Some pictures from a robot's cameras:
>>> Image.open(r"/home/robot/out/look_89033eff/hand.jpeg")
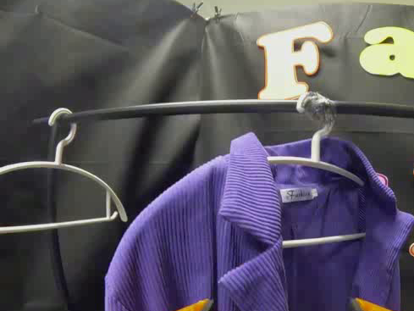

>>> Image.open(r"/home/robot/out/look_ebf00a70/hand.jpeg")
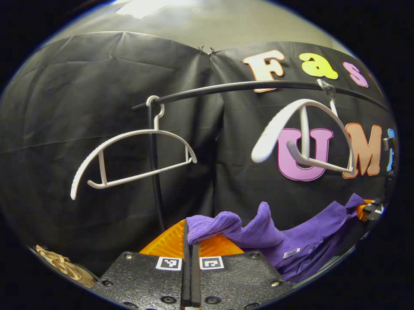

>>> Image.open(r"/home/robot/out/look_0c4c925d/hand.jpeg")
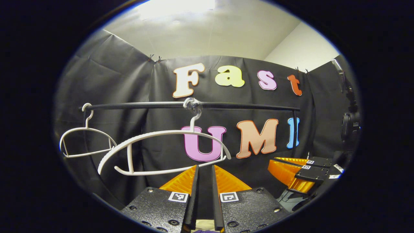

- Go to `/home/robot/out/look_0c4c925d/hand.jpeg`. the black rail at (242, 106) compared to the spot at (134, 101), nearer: the black rail at (242, 106)
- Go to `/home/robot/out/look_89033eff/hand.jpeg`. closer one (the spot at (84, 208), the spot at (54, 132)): the spot at (54, 132)
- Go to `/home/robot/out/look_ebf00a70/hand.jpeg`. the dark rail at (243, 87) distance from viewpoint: 19.6 centimeters
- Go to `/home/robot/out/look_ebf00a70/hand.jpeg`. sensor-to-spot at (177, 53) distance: 59.0 centimeters
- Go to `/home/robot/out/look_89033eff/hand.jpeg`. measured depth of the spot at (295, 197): 26.9 centimeters
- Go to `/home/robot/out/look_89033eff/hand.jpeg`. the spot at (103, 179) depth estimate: 61.2 centimeters
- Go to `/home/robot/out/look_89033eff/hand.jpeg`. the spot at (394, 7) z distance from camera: 64.3 centimeters
